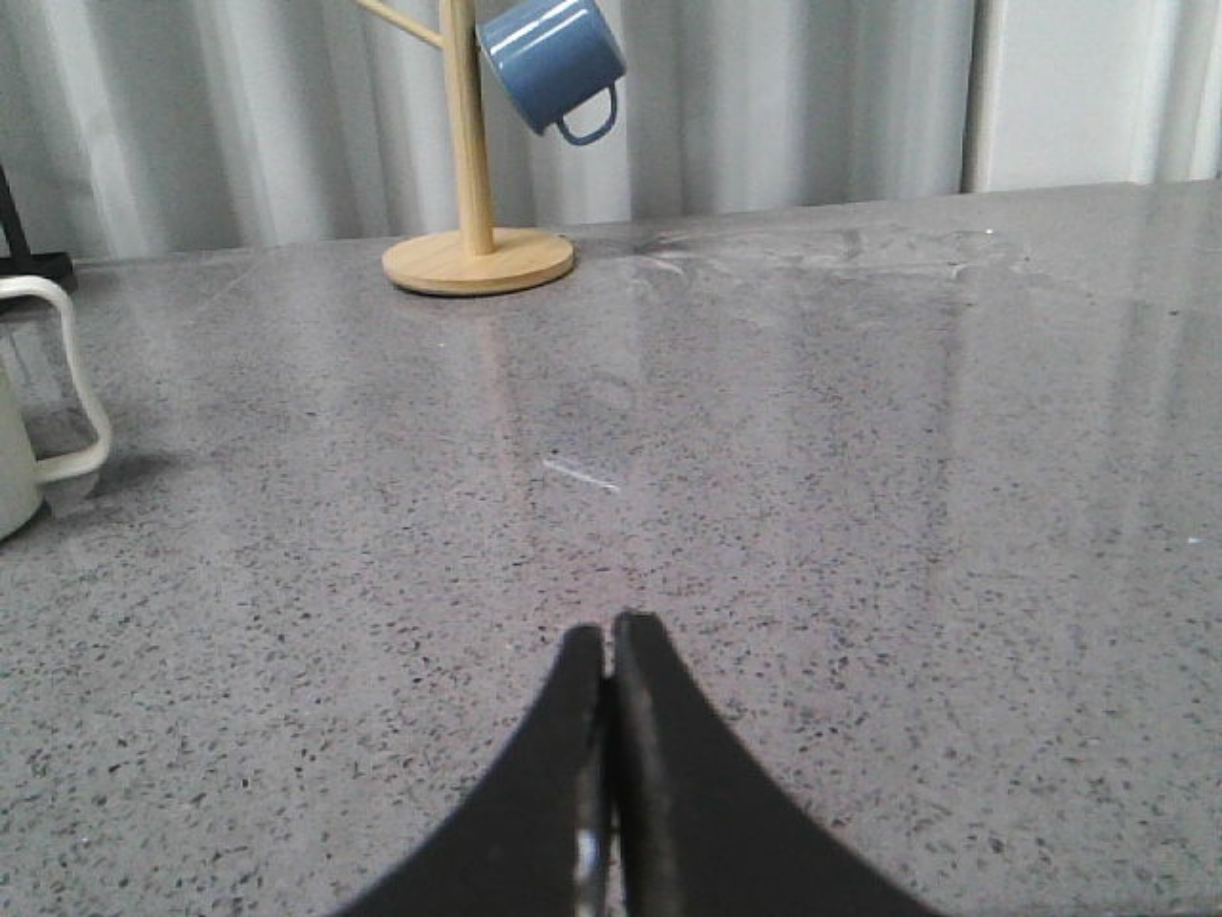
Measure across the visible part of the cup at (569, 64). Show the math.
Real size ≈ 6.9 cm
Edges: (511, 97), (614, 40)
Apparent size = √((614 − 511)² + (97 − 40)²) = 118 px
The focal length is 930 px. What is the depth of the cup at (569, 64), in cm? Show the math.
Distance = focal length × real size ÷ apparent size = 930 × 6.9 ÷ 118 = 54.4 cm
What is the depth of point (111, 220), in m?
0.722
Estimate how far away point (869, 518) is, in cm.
30.3
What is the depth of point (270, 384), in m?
0.453
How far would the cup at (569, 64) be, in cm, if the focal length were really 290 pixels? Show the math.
Distance = focal length × real size ÷ apparent size = 290 × 6.9 ÷ 118 = 17.0 cm
